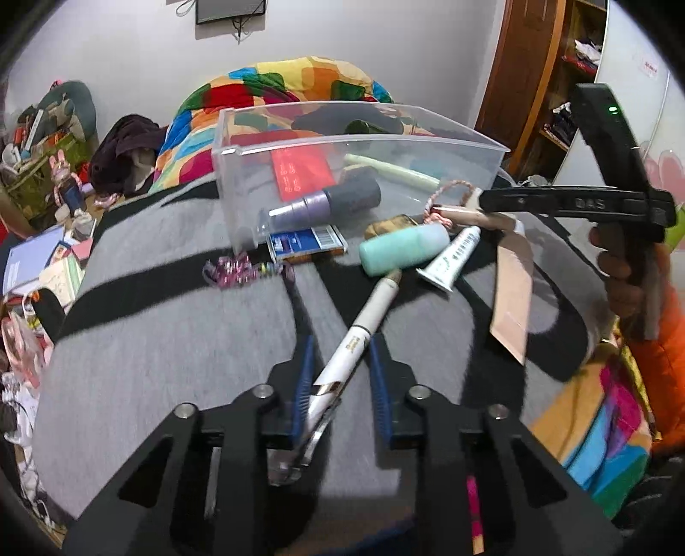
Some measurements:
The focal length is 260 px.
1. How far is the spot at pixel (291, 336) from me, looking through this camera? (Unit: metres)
About 0.134 metres from the camera.
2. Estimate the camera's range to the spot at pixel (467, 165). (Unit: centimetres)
Roughly 20.2 centimetres from the viewpoint.
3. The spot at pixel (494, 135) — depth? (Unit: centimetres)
Estimated at 182.1 centimetres.
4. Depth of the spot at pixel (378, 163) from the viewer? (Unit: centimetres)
It's about 17.1 centimetres away.
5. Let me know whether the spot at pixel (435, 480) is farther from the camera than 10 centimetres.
no
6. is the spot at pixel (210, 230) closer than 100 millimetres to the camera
no
